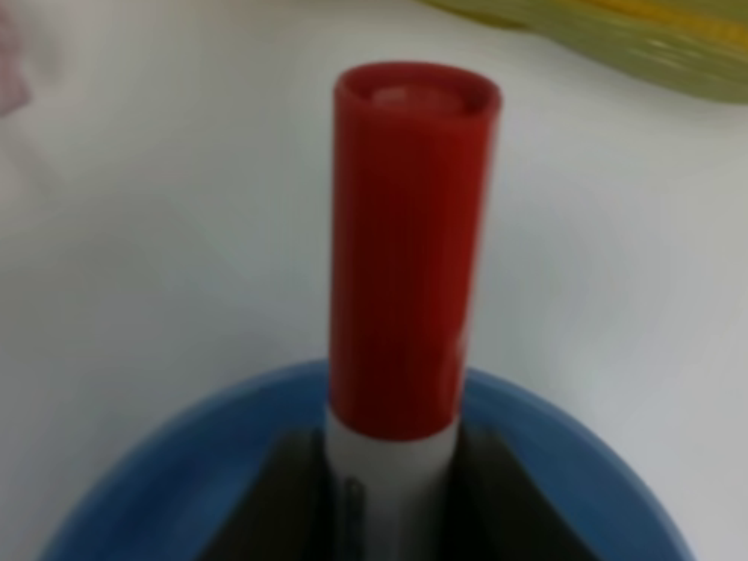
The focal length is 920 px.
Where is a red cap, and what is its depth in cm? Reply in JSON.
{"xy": [414, 122], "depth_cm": 8.1}
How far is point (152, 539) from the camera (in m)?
0.179
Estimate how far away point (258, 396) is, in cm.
18.9
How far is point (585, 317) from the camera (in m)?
0.222
